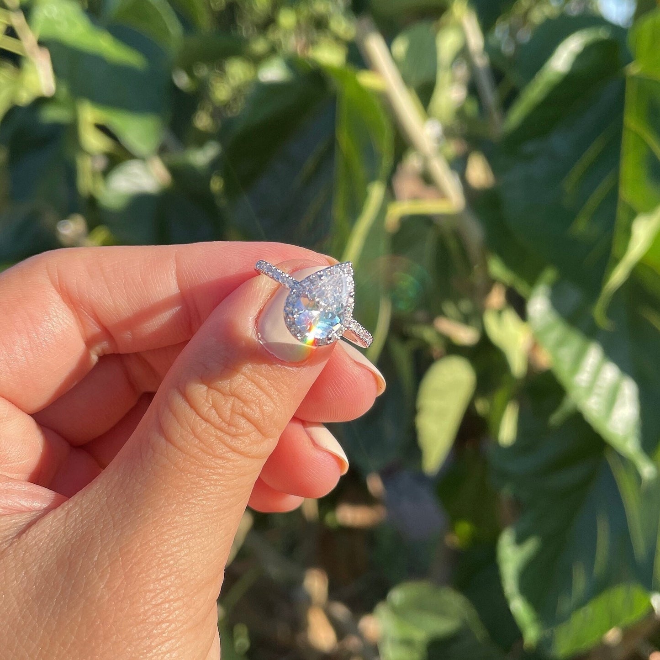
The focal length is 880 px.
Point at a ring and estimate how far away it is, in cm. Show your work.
Location: (320, 305)
Edges: (258, 261), (370, 343)
Size in pixels = √((370 - 258)² + (343 - 261)²) = 139 px
Actual size ≈ 1.9 cm
Depth = focal length × actual size / size in pixels = 880 × 1.9 / 139 = 12.0 cm
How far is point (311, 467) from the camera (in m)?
0.16
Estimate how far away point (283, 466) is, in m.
0.16
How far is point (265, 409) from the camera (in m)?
0.13
